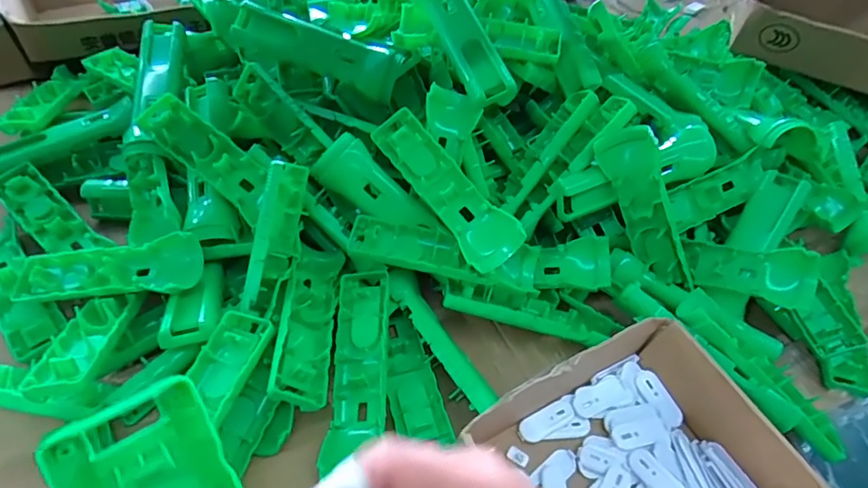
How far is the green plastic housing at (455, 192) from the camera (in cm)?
45.1
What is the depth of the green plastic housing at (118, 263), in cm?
44.1
